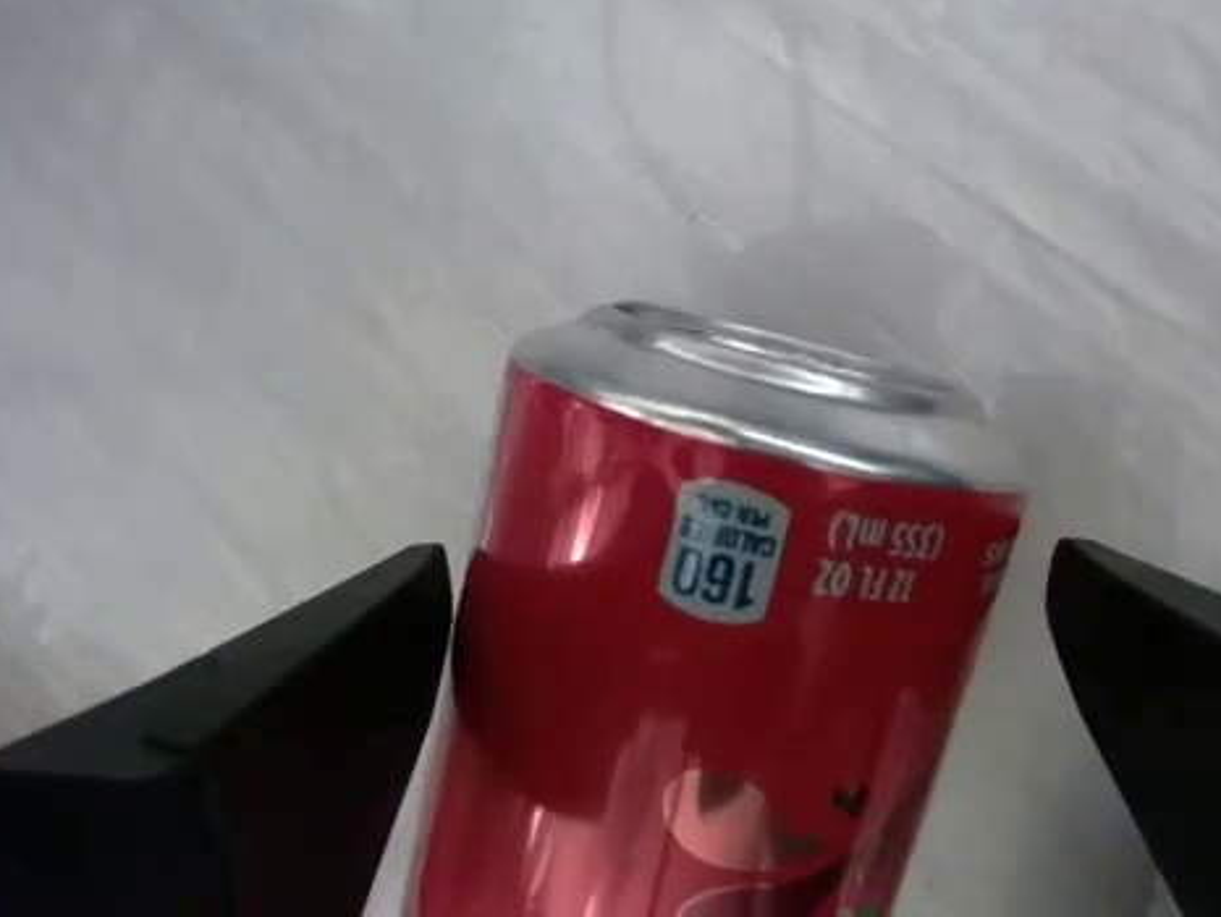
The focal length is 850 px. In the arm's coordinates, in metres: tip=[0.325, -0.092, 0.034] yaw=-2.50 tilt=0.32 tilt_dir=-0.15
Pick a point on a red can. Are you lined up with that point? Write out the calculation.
Red can: at (721, 666)
Spot straight below the gripper: (758, 589)
Offset right in the picture ≈ 0.001 m
Offset up in the picture ≈ 0.001 m
Picture right, in the arm's axes = (cos(yaw), sin(yaw)) = (cos(-2.50), sin(-2.50)) = (-0.801, -0.598)
Picture up, in the arm's axes = (-sin(yaw), cos(yaw)) = (0.598, -0.801)
Move = offset right × picture right + offset up × picture up = 0.001 × (-0.801, -0.598) + 0.001 × (0.598, -0.801) = (0.000, -0.001) m
Goal = tip + move = (0.325, -0.092) + (0.000, -0.001) = (0.325, -0.093) m
Distance to move = √(0.000² + (-0.001)²) = 0.001 m
Lined up (within 0.02 m)? 0.001 < 0.02, so yes
